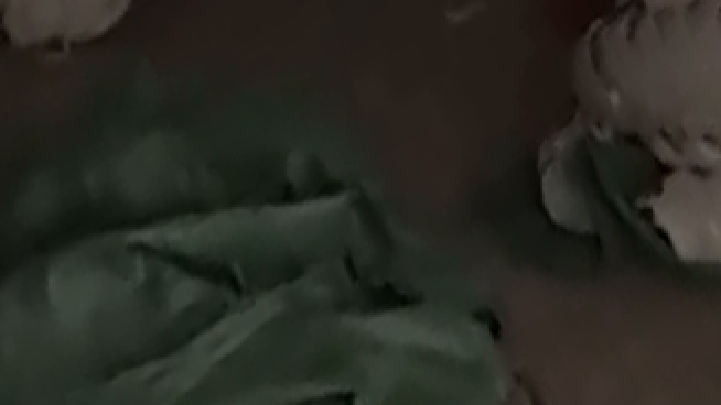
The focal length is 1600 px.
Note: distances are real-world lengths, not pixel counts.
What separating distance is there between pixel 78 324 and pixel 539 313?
1.652ft

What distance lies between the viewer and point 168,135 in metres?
1.269

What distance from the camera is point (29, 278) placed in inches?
46.80

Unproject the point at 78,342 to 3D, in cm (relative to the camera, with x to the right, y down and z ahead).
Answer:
(-20.5, 10.2, 117.6)

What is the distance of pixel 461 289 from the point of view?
4.839ft

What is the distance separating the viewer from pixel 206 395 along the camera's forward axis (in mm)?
1165

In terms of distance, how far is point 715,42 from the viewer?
1736 mm

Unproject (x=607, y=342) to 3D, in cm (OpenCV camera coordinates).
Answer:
(23.4, 13.3, 151.9)

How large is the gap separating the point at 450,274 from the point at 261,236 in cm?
32.2

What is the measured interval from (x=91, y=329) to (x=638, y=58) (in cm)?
78.6

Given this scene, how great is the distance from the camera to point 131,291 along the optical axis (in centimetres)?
118.3

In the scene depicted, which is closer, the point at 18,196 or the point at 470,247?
the point at 18,196

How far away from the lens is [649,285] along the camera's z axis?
1.647m

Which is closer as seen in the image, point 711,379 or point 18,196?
point 18,196

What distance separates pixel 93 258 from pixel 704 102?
2.630ft

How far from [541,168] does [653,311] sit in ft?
0.736

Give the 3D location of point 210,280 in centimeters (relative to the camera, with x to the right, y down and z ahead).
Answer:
(-11.1, 5.8, 119.1)

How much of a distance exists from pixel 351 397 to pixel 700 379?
1.469 ft

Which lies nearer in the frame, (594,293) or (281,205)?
(281,205)

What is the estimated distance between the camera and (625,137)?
1727mm

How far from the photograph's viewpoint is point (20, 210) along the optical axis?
4.221 feet
